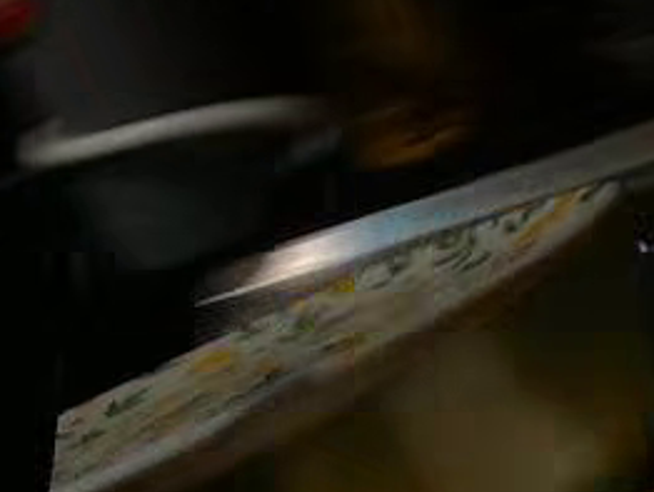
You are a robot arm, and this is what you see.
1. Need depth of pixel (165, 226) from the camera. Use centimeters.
50.9 cm.
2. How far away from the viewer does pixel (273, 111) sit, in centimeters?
50.5 cm.
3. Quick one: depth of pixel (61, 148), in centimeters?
49.3 cm.
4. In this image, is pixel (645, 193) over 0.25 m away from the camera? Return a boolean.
True
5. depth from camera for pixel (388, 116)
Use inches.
20.2 in.
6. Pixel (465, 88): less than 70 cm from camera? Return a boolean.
True
